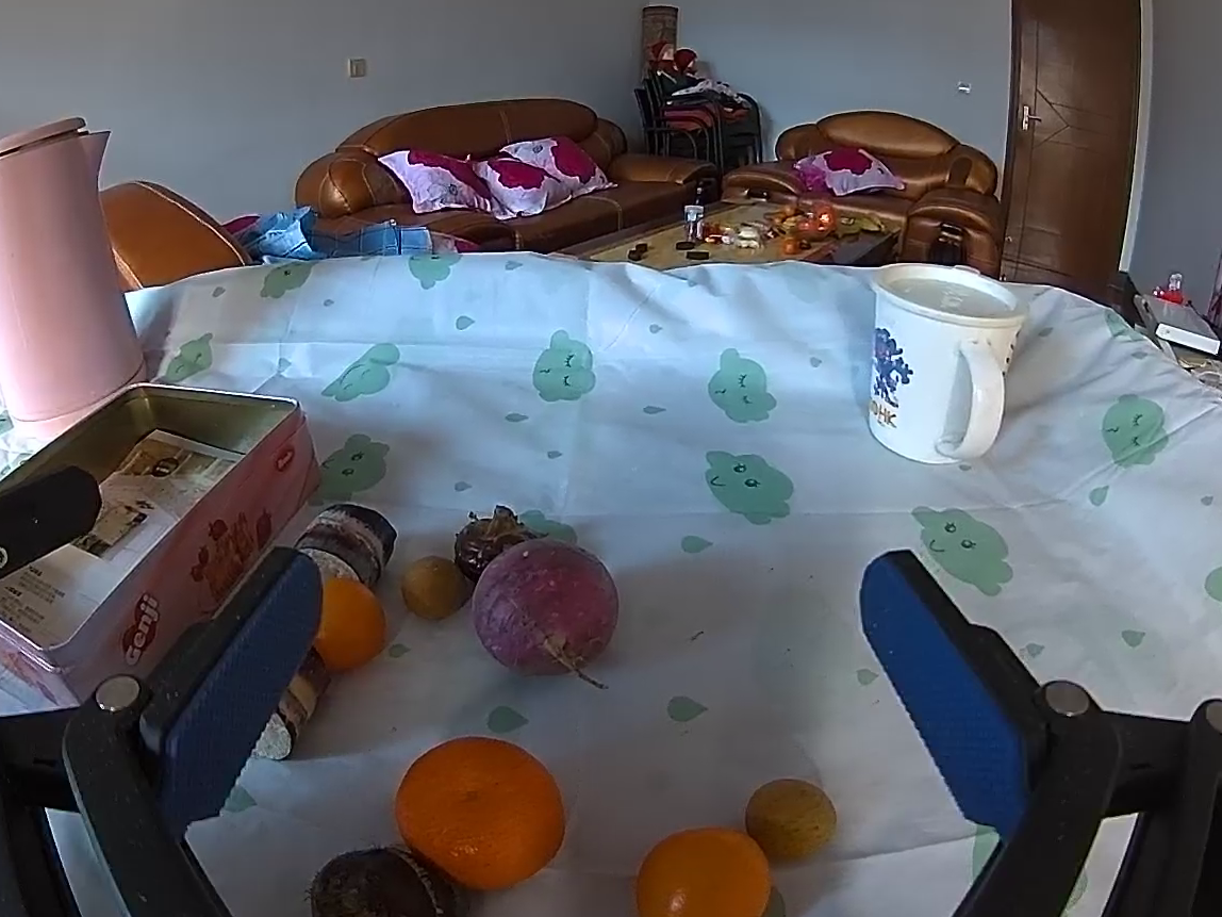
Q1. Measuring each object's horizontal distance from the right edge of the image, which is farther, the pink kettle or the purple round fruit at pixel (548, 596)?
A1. The pink kettle.

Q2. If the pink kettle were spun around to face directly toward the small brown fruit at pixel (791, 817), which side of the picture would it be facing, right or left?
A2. Right.

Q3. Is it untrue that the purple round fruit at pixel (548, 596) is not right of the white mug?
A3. No.

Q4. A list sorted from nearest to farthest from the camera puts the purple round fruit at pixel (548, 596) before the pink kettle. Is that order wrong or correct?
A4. Correct.

